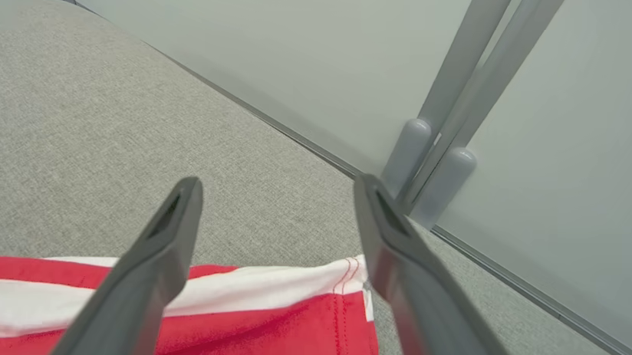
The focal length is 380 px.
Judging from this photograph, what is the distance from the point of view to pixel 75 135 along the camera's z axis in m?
0.287

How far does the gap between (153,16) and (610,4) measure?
707 mm

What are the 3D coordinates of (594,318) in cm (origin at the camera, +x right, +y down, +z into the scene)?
(36.8, 18.7, 55.5)

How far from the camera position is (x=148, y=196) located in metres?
0.265

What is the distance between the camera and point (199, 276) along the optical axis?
0.228 metres

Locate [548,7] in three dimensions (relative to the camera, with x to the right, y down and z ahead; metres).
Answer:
(0.222, -0.164, 0.381)

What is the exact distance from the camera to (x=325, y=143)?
0.657 meters

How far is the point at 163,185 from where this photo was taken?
0.903 feet

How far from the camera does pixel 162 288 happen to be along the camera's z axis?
0.079m

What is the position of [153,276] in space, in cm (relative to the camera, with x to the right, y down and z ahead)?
(-3.3, 2.0, 7.5)

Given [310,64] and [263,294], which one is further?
[310,64]

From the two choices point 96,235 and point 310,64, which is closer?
point 96,235

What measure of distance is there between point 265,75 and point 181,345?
51.4cm

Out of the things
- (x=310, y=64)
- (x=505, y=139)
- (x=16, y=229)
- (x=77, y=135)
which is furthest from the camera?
(x=310, y=64)

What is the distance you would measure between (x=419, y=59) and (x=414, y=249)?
448 mm

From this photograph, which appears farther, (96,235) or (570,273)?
(570,273)

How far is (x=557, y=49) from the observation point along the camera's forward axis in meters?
0.398

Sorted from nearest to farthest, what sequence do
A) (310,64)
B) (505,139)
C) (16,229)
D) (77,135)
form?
(16,229) → (77,135) → (505,139) → (310,64)

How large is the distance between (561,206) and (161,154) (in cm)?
46.4

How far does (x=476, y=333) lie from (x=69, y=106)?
1.161ft

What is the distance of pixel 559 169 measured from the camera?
0.469 metres

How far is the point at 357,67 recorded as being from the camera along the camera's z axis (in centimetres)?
54.3
